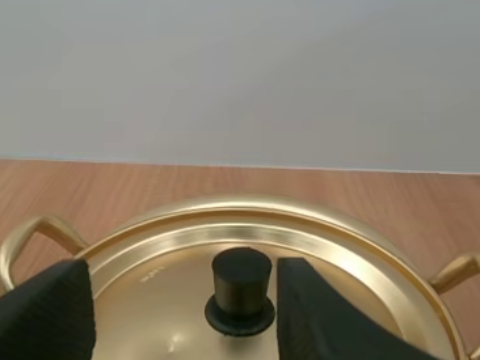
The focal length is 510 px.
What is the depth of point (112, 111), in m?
0.421
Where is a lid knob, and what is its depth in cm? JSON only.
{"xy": [239, 309], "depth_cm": 19.8}
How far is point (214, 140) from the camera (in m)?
0.432
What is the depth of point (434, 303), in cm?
21.2
